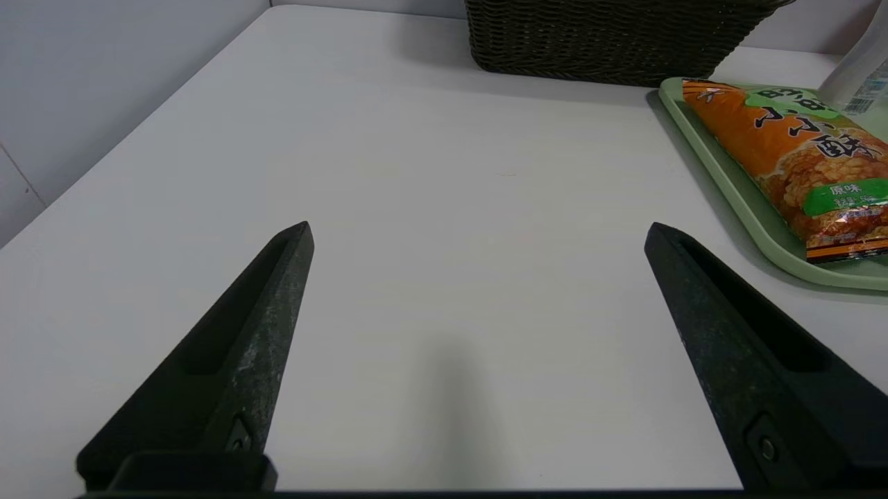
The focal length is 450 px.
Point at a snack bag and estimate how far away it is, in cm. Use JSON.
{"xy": [812, 158], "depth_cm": 27.5}
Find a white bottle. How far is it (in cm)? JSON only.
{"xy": [852, 89], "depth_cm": 38.2}
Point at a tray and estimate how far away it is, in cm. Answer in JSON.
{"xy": [861, 274], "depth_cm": 26.2}
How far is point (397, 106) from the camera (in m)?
0.380
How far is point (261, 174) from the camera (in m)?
0.301
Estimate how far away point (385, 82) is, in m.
0.412
